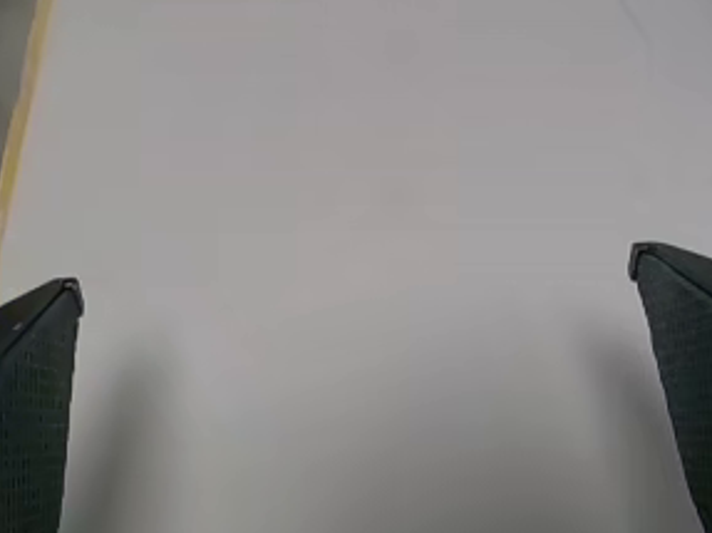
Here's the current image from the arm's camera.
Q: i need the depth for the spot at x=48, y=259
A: About 185 millimetres from the camera.
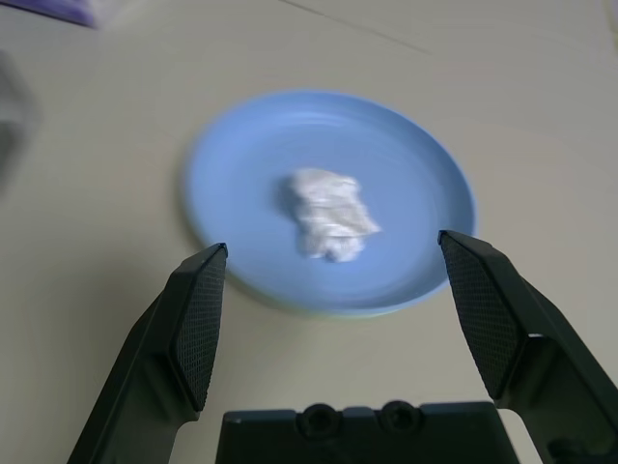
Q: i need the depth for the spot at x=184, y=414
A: About 92 millimetres from the camera.
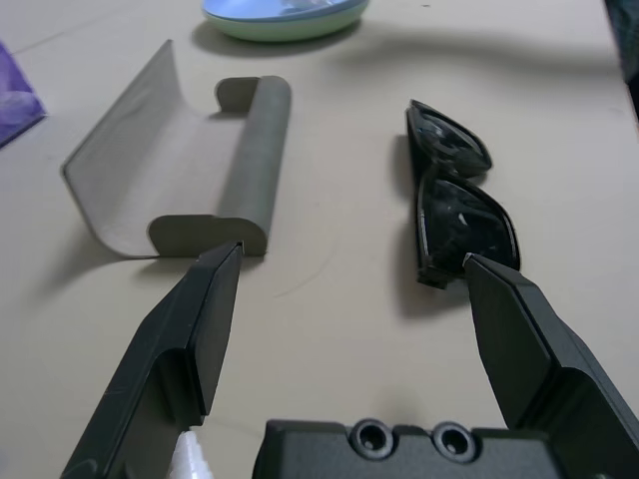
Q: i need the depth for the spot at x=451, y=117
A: About 291 millimetres from the camera.
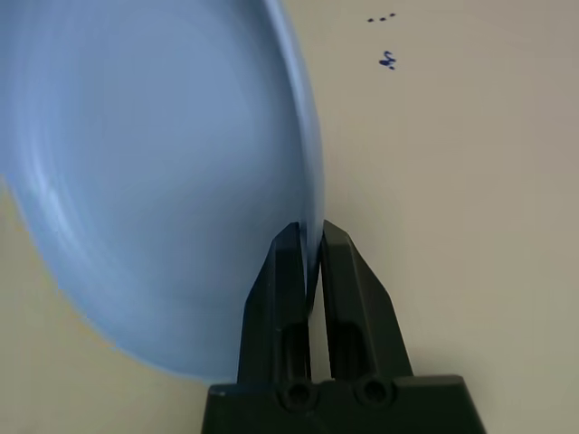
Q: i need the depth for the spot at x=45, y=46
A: About 154 millimetres from the camera.
